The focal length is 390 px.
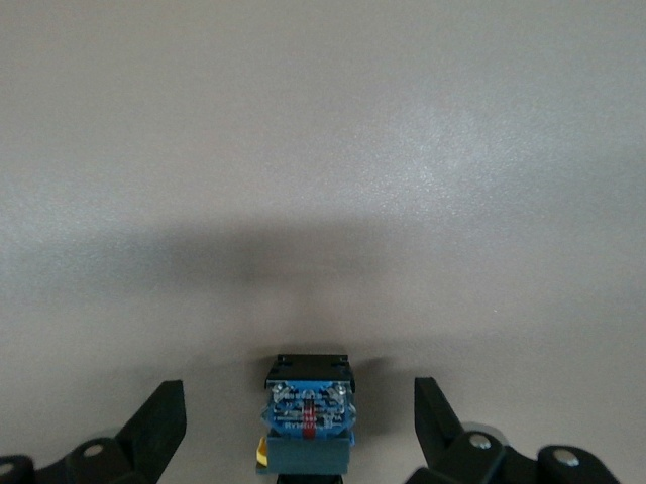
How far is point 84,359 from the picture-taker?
0.581 feet

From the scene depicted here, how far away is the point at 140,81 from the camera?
16.6 centimetres

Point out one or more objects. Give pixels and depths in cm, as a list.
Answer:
- button (308, 411): 14.6 cm

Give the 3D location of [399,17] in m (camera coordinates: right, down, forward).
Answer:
(0.030, -0.094, 0.160)

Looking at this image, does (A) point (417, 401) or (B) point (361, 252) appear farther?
(B) point (361, 252)

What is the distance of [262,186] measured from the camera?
0.168 meters

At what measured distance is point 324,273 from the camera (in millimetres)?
170

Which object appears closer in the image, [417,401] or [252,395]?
[417,401]

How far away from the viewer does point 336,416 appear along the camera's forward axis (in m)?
0.146

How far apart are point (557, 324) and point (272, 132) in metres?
0.148

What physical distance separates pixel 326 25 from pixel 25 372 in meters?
0.205

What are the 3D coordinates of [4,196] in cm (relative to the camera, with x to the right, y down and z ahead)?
(-14.3, -2.1, 17.3)

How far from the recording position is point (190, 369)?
0.576ft

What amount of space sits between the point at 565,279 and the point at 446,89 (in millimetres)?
96

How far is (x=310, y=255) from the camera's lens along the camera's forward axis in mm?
170

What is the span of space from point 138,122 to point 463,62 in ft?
0.460

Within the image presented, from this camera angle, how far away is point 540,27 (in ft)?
0.520
